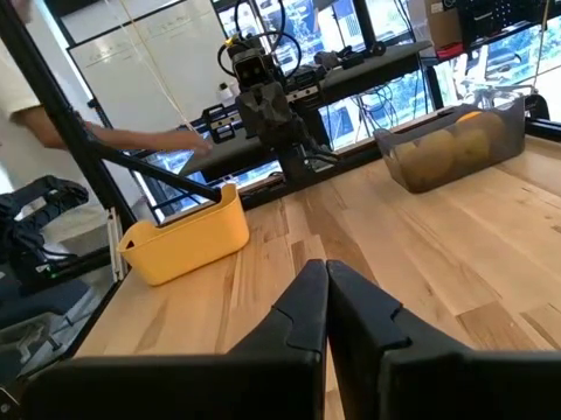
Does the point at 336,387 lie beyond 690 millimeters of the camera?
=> no
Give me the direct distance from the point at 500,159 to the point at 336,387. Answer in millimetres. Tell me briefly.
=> Roughly 418 millimeters.
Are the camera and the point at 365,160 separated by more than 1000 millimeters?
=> no
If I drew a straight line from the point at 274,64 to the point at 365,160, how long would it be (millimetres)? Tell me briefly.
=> Approximately 276 millimeters.
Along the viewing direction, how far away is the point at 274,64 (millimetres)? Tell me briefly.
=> It's 587 millimeters away.
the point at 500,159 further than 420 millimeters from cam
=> yes
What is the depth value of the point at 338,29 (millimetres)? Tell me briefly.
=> It's 3202 millimeters away.
